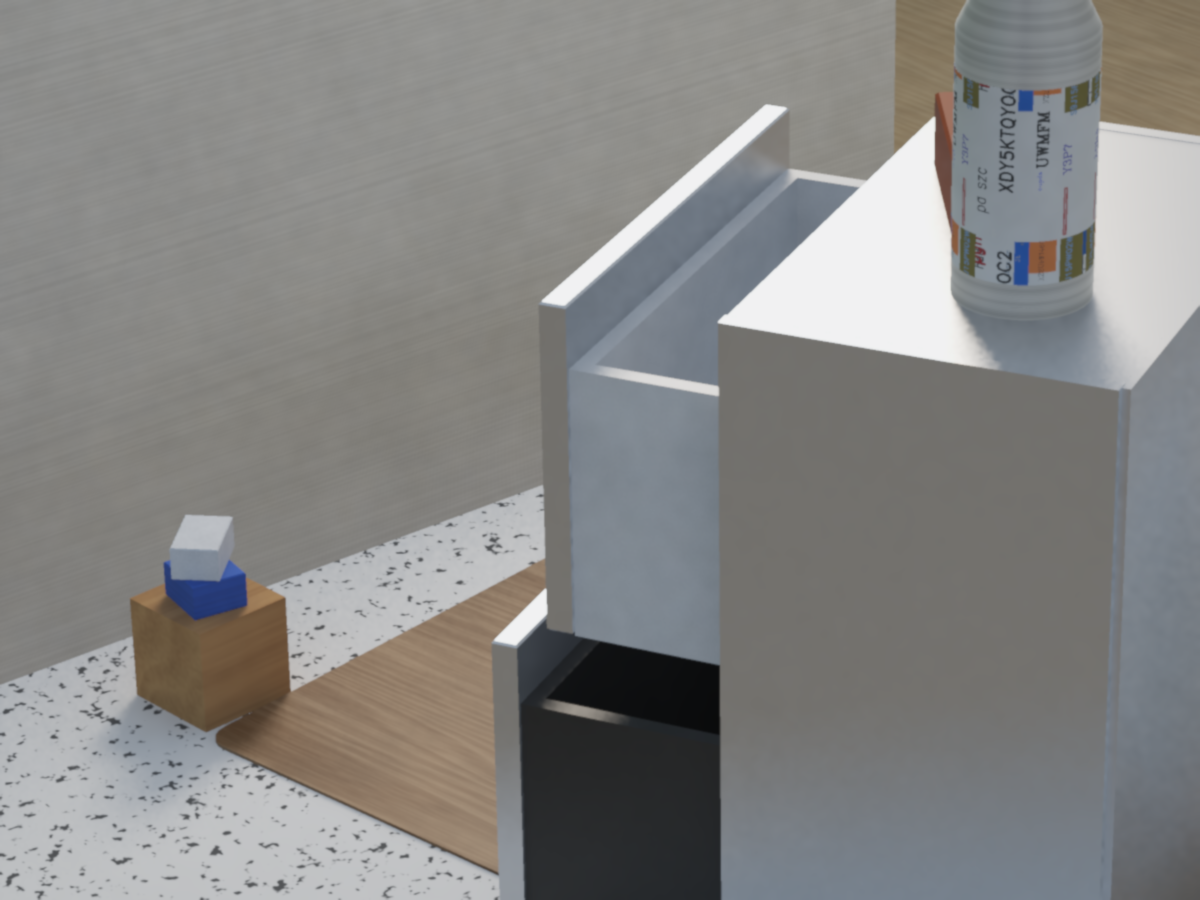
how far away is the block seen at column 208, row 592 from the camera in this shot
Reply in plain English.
Roughly 2.07 m from the viewpoint.
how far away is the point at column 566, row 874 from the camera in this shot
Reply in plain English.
Roughly 1.86 m from the viewpoint.
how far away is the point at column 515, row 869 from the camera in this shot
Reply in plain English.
Roughly 1.87 m from the viewpoint.
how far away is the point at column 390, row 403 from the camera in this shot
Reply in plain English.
Roughly 2.48 m from the viewpoint.
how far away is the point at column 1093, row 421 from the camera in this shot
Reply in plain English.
Roughly 1.65 m from the viewpoint.
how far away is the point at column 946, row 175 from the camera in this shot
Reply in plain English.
Roughly 1.79 m from the viewpoint.
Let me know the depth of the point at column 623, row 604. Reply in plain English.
The camera is 1.79 m from the point at column 623, row 604.
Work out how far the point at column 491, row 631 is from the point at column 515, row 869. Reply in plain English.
Roughly 0.31 m in a straight line.
